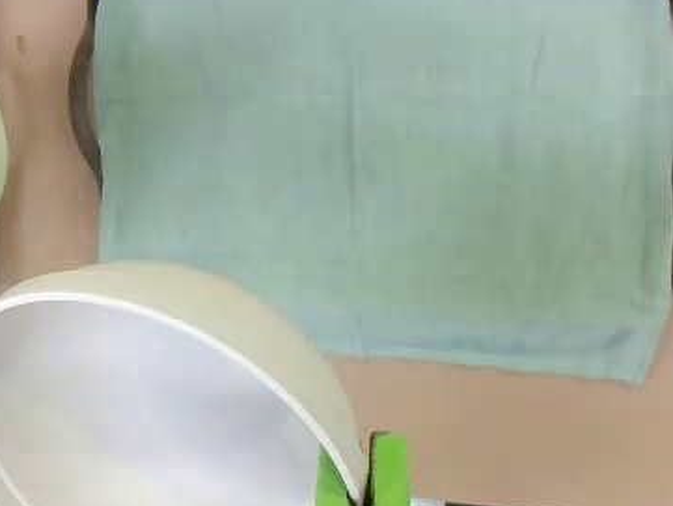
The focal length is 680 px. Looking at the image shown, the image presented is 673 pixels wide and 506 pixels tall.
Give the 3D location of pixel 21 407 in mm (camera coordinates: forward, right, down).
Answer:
(160, -82, 39)

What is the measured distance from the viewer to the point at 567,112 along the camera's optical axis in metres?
0.391

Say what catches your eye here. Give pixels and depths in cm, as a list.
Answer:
- bowl (140, 422): 17.0 cm

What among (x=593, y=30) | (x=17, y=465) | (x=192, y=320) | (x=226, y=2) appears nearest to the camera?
(x=192, y=320)

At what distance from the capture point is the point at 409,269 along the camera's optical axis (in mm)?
435

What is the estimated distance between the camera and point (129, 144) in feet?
1.549

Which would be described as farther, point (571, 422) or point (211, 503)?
point (571, 422)

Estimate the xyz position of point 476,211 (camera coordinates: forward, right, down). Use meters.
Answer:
(0.420, 0.087, -0.026)

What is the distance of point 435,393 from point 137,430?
32.9 cm

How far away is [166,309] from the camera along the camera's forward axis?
118mm

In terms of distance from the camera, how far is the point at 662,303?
38.3 cm

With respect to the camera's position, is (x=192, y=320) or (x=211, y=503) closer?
(x=192, y=320)

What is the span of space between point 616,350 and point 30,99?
0.478 meters

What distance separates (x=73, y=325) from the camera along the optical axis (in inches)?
6.09

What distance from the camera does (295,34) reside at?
0.427 m

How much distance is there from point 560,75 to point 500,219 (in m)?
0.097

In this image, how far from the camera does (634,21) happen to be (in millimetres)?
364

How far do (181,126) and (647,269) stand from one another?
32.4 cm
